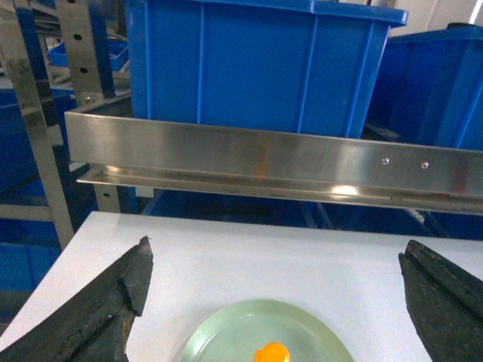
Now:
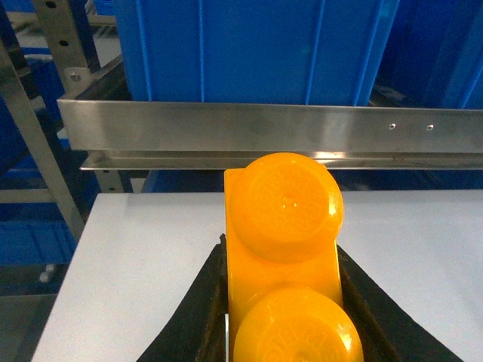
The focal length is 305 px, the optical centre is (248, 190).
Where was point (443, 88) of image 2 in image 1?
[438, 129]
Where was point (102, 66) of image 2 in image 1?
[116, 96]
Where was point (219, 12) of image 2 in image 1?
[219, 42]
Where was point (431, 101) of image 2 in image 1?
[427, 142]
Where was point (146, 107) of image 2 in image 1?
[145, 124]
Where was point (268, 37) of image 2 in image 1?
[263, 66]
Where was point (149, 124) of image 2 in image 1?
[145, 141]
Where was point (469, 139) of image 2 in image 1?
[467, 181]
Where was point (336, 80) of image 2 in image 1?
[328, 111]
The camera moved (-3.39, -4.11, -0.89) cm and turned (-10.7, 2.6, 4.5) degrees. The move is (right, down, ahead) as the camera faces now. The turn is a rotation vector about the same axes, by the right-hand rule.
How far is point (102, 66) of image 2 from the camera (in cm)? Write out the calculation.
In image 1: (116, 96)
Lens distortion: small
With the camera's turn undone = (116, 96) rotated by (10.7, -2.6, -4.5) degrees = (78, 39)
Shift in y = 39 - 66 = -27 px
Pixels from centre = 39 - 190 = -151 px
Depth = (focal length * move down - pixels from centre * move ahead) / shift = (305 * (-4.11) - (-151) * (-0.89)) / (-27) = (-1253.55 - 134.39) / (-27) = -1387.94 / (-27) = 51.4 cm
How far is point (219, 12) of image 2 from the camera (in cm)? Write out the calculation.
In image 1: (219, 42)
Lens distortion: small
With the camera's turn undone = (219, 42) rotated by (10.7, -2.6, -4.5) degrees = (185, -34)
Shift in y = -34 - 12 = -46 px
Pixels from centre = -34 - 190 = -224 px
Depth = (focal length * move down - pixels from centre * move ahead) / shift = (305 * (-4.11) - (-224) * (-0.89)) / (-46) = (-1253.55 - 199.36) / (-46) = -1452.91 / (-46) = 31.6 cm
